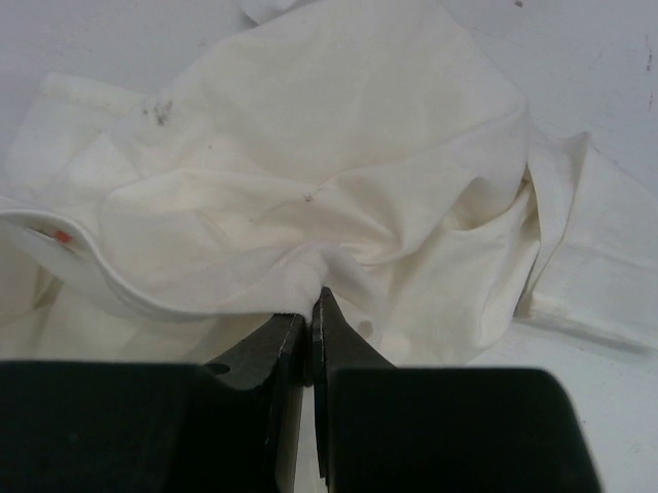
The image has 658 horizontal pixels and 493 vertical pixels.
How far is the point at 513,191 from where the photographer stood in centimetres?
22.2

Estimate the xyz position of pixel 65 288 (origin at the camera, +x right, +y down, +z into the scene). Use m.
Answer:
(-0.150, 0.020, 0.226)

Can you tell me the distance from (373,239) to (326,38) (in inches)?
4.69

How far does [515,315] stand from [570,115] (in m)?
0.162

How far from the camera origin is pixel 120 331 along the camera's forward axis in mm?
218

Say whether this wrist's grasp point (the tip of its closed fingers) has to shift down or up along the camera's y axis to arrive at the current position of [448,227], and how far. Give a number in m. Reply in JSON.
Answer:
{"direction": "up", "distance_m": 0.030}

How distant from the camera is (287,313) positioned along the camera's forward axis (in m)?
0.121

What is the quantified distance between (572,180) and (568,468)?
0.251 metres

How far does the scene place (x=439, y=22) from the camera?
0.773 ft

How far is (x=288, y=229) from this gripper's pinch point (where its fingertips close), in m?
0.095

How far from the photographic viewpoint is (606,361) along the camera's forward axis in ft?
0.860

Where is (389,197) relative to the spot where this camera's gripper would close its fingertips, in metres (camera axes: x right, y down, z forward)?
(0.038, -0.046, 0.063)

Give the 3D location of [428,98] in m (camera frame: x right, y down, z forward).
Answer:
(0.058, -0.091, 0.236)

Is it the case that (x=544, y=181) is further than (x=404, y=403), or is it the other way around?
(x=544, y=181)

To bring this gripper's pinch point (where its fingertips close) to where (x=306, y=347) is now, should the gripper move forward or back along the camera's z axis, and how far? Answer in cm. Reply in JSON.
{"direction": "back", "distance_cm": 2.8}

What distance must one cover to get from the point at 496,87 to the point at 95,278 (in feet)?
0.785

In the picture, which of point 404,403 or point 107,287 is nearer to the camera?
point 404,403

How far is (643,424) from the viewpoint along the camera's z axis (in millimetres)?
254

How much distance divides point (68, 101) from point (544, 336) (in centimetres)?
36.0

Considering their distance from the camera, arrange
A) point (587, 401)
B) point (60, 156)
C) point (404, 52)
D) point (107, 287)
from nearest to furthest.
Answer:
point (587, 401)
point (107, 287)
point (404, 52)
point (60, 156)

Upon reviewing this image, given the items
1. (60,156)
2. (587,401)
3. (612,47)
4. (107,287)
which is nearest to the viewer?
(587,401)

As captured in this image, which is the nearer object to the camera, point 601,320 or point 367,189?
point 367,189

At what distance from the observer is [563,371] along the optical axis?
0.260 meters

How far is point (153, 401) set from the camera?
0.116ft

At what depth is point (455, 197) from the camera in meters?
0.202

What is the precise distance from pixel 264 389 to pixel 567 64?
1.166 feet

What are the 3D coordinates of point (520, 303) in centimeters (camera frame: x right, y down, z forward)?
(12.3, 3.3, 25.7)
